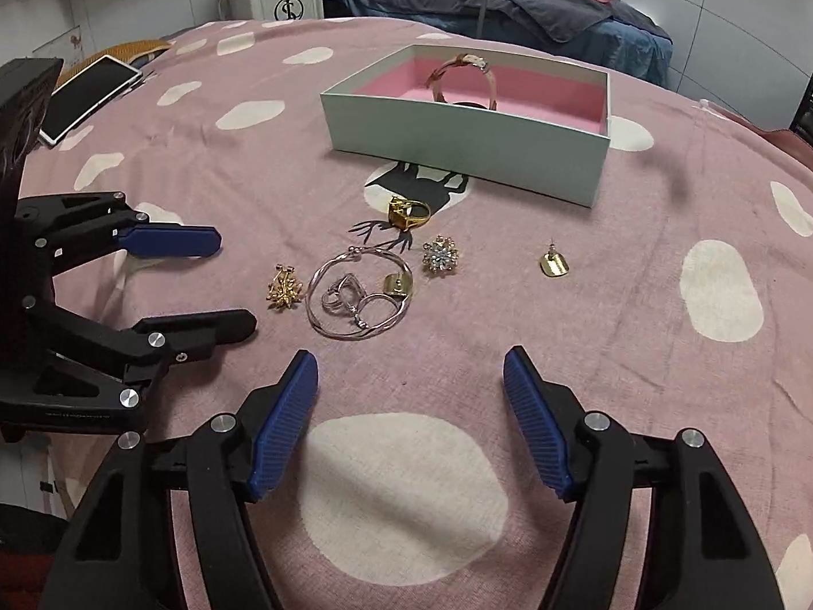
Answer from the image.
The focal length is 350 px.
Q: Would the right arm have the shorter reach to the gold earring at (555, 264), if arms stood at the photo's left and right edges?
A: Yes.
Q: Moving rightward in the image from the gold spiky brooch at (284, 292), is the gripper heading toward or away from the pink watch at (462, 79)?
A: Toward.
